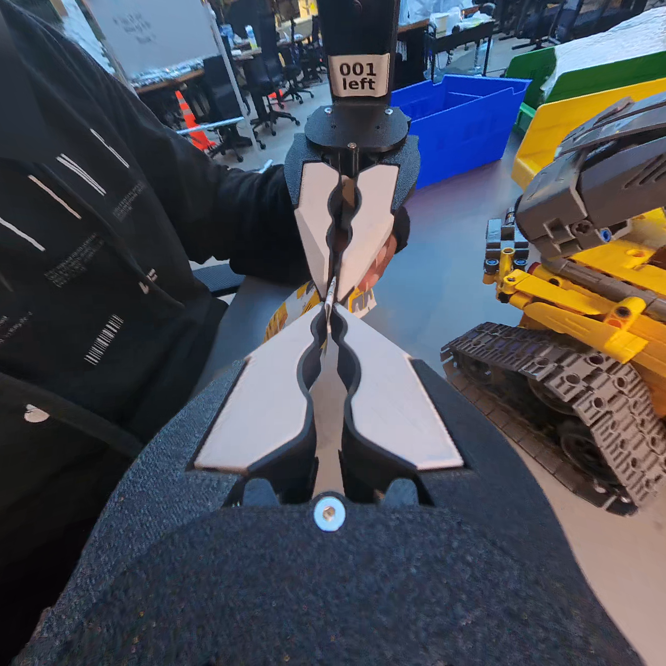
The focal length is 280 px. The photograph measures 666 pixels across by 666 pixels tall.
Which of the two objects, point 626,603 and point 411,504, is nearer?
point 411,504

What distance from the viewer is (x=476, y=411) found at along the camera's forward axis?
0.077 metres

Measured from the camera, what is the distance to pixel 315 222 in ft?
0.557

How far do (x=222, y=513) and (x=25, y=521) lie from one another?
255 mm

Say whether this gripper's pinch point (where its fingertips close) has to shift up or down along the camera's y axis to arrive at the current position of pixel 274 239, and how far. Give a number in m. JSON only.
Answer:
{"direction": "up", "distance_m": 0.106}

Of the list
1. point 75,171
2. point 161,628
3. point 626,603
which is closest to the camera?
point 161,628

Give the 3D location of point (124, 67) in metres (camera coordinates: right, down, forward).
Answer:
(-1.708, -2.177, 2.291)

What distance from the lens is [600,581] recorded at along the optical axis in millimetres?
145

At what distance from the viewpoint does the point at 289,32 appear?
4.667 metres

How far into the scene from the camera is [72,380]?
198 mm

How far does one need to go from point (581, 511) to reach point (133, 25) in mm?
3480

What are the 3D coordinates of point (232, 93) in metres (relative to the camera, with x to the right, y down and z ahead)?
(-1.081, -2.592, 3.019)

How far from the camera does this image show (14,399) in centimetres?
16.5

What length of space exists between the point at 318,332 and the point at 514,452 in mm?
76

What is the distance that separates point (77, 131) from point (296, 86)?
20.360 ft

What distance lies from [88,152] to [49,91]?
1.71 inches

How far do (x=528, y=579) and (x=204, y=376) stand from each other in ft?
0.993

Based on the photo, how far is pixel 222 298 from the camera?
1.736ft

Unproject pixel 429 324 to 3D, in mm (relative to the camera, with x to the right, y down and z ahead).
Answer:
(97, -9, 281)

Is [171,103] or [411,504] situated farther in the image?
[171,103]

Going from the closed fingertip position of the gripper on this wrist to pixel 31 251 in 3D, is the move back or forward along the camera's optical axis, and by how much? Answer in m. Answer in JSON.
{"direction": "forward", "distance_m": 0.037}

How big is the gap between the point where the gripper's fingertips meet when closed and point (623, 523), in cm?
20.4

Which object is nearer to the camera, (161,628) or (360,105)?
(161,628)

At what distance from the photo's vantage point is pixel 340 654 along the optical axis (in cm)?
3.7

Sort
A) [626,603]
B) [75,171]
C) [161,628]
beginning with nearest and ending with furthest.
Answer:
[161,628] < [626,603] < [75,171]

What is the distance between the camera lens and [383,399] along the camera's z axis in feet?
0.264

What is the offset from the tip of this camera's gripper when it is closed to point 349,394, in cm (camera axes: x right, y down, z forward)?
(0.5, 3.3, -7.0)
